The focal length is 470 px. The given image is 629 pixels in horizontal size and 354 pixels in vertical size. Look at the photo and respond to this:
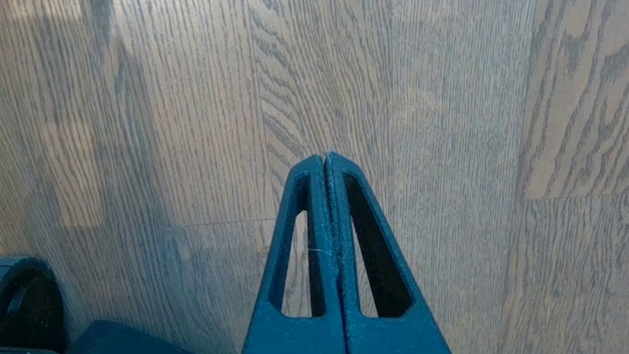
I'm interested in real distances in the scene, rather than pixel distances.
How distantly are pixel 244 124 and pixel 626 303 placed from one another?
0.480 m

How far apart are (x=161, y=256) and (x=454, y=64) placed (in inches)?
14.66

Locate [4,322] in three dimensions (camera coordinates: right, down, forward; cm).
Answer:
(-30.4, 14.3, 43.3)

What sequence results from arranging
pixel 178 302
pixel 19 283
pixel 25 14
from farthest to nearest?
pixel 178 302 > pixel 19 283 > pixel 25 14

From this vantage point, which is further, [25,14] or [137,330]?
[137,330]

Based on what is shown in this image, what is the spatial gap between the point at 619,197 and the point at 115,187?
20.86 inches

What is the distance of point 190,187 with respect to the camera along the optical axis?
49.0 centimetres

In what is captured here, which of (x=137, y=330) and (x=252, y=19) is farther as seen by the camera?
(x=137, y=330)

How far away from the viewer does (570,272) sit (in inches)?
20.85

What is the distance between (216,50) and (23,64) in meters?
0.191

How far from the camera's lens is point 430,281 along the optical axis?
532 mm

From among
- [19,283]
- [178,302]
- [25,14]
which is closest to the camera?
[25,14]

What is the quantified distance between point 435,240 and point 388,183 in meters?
0.087

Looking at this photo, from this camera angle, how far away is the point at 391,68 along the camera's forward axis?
443 mm

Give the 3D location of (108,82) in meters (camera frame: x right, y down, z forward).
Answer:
(-0.202, -0.092, 0.446)

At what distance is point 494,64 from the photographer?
44.2cm

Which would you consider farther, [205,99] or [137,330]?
[137,330]

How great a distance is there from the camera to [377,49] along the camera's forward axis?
43.6 centimetres

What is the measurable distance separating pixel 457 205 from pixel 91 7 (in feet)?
1.337

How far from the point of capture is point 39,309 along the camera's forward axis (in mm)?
491

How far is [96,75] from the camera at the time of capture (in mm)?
443

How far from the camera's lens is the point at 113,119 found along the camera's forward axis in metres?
0.461

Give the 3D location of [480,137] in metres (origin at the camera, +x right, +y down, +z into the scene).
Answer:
(0.162, -0.038, 0.468)
